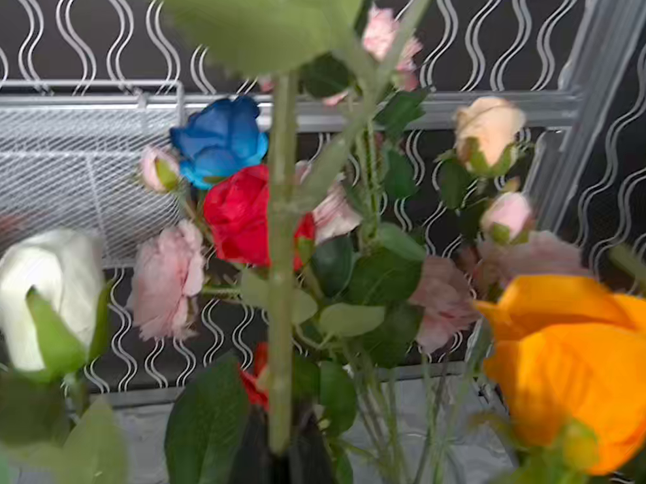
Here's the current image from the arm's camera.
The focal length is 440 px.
- the pink bloom at pixel (167, 281) depth (from camera) (centimeters): 27
- the pink bloom at pixel (167, 281) span across (centimeters): 4
